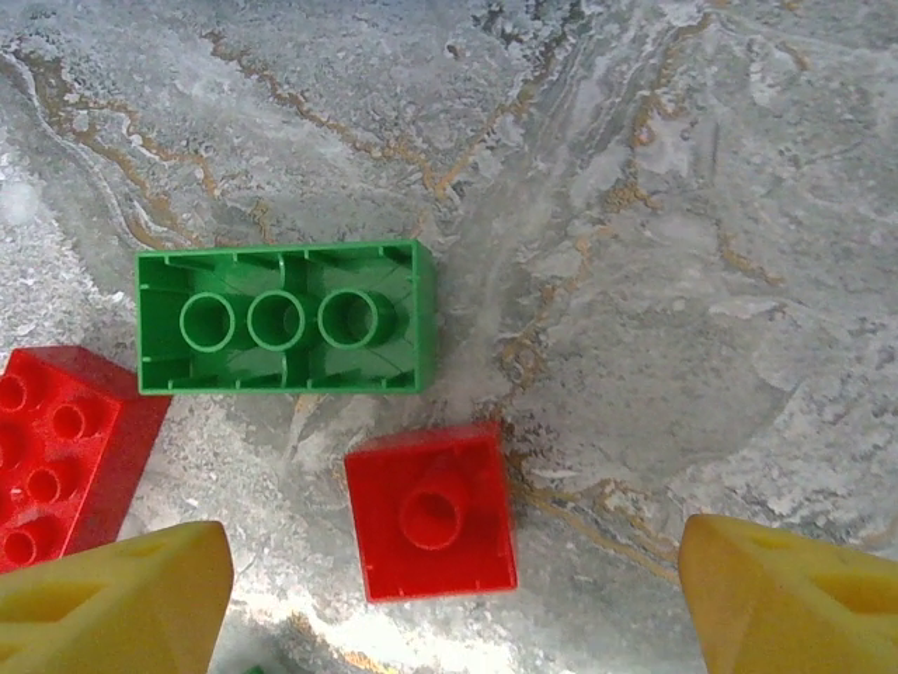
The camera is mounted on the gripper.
Put a dot at the midpoint of the small red lego at pixel (430, 510) and the green lego at pixel (282, 319): is the small red lego at pixel (430, 510) to the dot's right or left?
1. right
2. left
1
If a robot asked for the item further right, in the camera's view, chose wrongly, which did it take, the small red lego at pixel (430, 510) or the green lego at pixel (282, 319)?
1. the small red lego
2. the green lego
2
